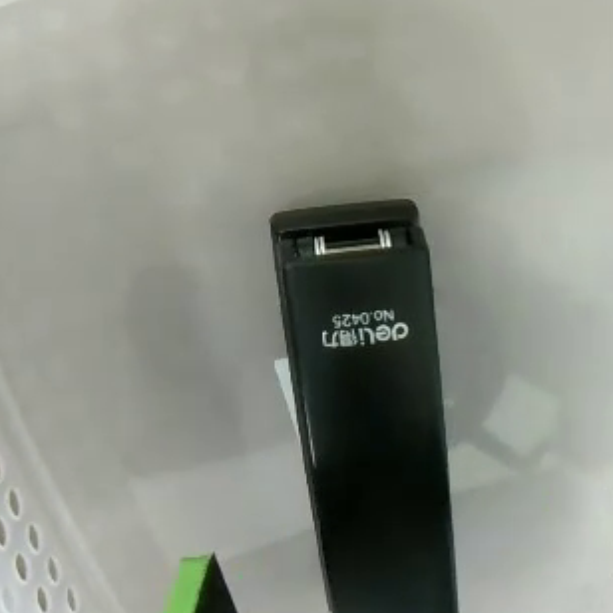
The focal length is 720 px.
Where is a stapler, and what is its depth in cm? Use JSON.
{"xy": [369, 442], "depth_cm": 13.6}
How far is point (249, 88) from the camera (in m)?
0.15
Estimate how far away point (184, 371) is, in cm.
17.1
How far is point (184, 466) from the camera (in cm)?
18.2
